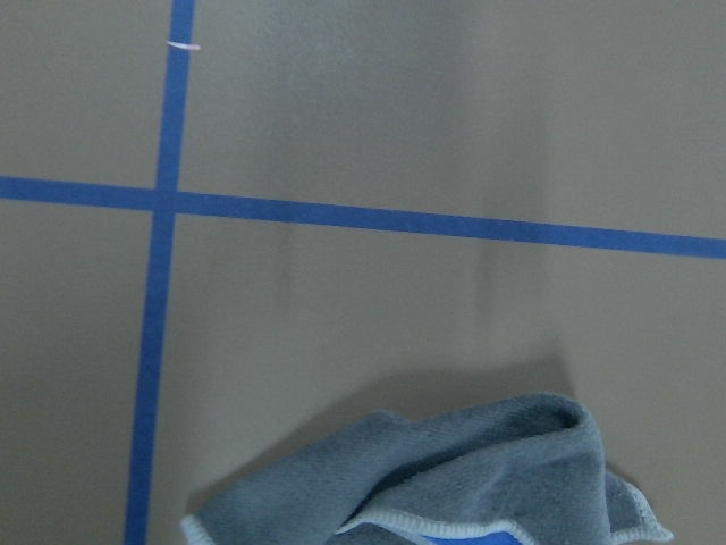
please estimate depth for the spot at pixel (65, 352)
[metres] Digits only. 0.238
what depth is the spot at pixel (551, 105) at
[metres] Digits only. 0.263
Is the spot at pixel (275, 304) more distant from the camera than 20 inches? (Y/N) N
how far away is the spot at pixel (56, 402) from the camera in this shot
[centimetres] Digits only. 23.8
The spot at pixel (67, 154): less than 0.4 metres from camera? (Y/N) Y
